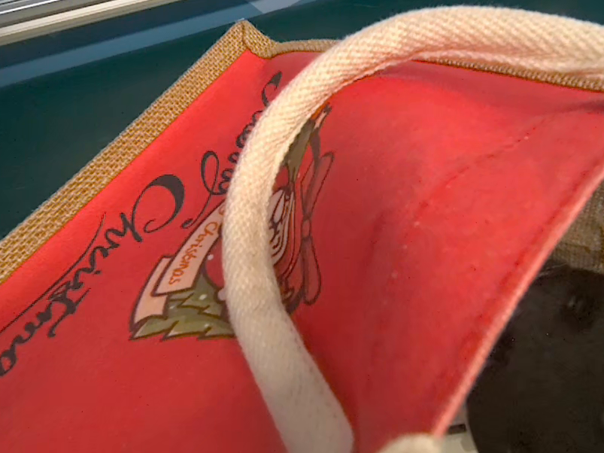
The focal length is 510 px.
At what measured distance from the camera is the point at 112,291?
211 mm

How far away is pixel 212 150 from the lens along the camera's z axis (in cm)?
23.4

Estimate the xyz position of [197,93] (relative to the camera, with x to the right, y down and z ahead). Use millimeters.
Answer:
(-50, -61, 250)

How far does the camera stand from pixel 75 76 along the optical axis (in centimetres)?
54.9

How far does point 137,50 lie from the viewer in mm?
569

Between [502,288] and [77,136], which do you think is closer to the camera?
[502,288]

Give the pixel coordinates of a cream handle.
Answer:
(256, 241)

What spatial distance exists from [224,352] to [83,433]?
0.174 feet

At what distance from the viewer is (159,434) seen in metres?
0.17

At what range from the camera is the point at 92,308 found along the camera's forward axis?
21.0 cm

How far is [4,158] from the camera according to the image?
0.48m

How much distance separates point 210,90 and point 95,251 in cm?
8.7

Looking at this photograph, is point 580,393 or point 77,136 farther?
point 77,136

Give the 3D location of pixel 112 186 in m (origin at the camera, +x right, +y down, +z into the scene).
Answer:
(-0.084, -0.018, 0.239)

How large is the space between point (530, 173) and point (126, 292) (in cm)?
16.6

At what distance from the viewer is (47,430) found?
0.19 metres

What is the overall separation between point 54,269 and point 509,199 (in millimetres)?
199
